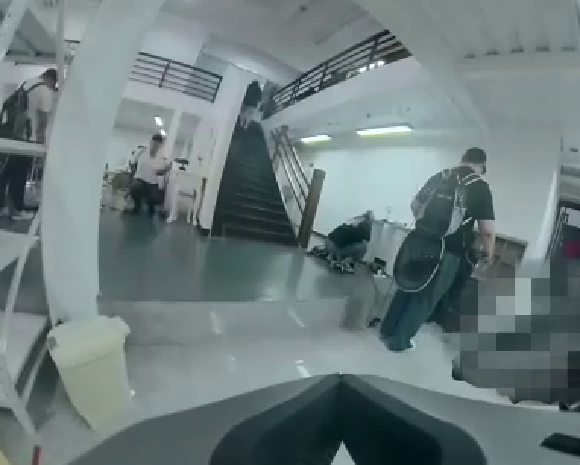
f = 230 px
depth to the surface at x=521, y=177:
79.3 in
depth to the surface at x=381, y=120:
154.9 in
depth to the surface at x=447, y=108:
106.1 in
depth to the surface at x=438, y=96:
97.8 in
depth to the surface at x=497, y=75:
55.6 in
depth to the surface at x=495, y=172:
92.4 in
